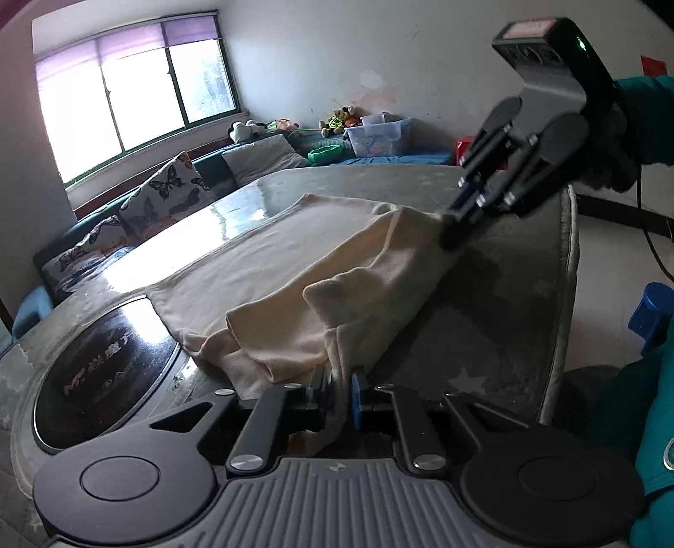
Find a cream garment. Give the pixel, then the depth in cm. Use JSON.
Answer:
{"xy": [295, 261], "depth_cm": 30.2}

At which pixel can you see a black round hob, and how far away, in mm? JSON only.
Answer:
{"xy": [97, 371], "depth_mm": 237}

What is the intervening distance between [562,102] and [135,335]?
435 millimetres

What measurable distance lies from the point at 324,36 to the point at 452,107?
3.980 ft

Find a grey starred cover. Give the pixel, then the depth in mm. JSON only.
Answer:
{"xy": [506, 295], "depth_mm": 204}

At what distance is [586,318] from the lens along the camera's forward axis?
1.000m

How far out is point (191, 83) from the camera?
233.9cm

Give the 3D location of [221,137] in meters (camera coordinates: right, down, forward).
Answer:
(-1.183, -1.605, 2.691)

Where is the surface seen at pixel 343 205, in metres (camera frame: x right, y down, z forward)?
(0.005, -0.124, 0.409)

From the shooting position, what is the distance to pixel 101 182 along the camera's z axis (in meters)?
1.913

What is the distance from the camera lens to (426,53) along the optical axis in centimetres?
157.7

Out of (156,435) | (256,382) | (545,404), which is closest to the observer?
(156,435)

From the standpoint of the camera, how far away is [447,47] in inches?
57.70

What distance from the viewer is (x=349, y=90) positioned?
2.102 metres

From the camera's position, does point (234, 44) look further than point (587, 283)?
Yes

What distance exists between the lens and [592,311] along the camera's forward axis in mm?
1016

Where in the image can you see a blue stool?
(649, 312)

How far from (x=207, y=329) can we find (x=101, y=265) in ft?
5.382

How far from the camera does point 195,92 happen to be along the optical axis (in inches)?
95.23

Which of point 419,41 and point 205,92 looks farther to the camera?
point 205,92

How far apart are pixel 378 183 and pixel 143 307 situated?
0.394 meters
